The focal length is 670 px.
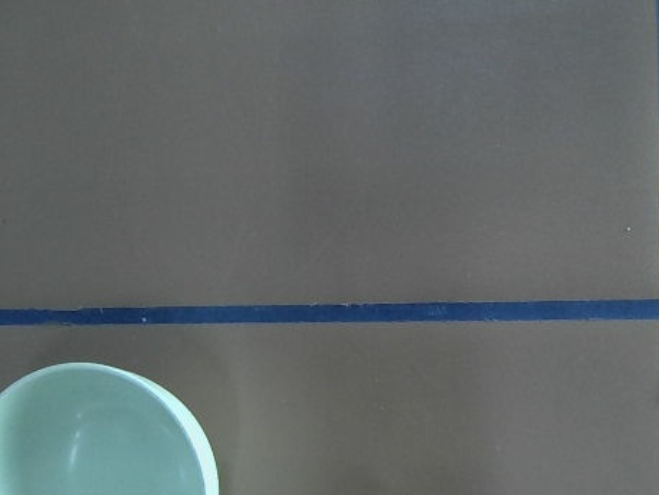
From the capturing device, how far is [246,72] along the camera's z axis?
390 mm

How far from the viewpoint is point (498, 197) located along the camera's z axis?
350 mm

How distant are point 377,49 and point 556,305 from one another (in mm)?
170

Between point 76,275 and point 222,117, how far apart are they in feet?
0.414

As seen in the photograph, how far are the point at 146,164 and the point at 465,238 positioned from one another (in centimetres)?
19.0

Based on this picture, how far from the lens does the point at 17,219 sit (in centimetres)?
41.3

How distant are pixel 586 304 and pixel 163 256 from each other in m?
0.235

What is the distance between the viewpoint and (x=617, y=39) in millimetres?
346

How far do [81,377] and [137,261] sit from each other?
0.077 meters

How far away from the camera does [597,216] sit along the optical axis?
0.338 m

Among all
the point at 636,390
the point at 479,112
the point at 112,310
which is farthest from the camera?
the point at 112,310

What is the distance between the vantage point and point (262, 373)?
0.369m

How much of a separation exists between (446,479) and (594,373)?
3.72 inches

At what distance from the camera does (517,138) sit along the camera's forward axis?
352mm

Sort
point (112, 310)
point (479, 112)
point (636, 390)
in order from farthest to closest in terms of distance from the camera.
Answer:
point (112, 310)
point (479, 112)
point (636, 390)

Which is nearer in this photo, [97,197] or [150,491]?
[150,491]

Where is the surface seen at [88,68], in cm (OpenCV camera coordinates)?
(-14.3, -10.7, 41.3)

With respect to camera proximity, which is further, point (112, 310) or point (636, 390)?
point (112, 310)

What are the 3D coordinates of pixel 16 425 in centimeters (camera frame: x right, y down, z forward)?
(-16.3, 9.3, 35.3)

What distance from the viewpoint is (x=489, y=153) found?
354mm

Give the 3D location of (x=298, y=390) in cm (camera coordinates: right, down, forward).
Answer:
(-1.7, 7.9, 36.3)

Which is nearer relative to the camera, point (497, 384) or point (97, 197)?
point (497, 384)

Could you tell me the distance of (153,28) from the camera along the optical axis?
16.00 inches
